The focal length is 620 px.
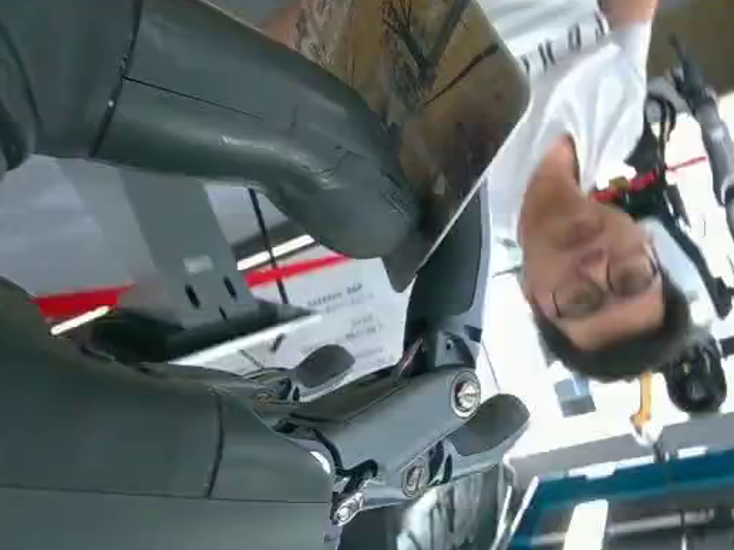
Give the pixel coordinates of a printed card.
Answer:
(411, 51)

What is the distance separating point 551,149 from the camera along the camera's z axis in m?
0.850

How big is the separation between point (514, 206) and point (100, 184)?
85.5cm

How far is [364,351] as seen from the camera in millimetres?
5453

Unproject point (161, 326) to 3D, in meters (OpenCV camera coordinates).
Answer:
(-0.389, 0.097, 1.197)

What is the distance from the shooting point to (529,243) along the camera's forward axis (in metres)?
0.841

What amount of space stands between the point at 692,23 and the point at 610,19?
194.5 cm

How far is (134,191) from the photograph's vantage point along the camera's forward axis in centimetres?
124.8

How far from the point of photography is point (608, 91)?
34.38 inches

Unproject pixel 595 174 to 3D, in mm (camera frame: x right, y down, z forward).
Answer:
(348, -154, 914)

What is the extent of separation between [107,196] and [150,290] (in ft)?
0.699

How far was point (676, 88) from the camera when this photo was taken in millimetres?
1782

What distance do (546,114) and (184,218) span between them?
0.791 meters

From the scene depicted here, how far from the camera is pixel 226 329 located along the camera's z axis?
125.3 cm

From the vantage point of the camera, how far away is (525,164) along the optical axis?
0.845 metres
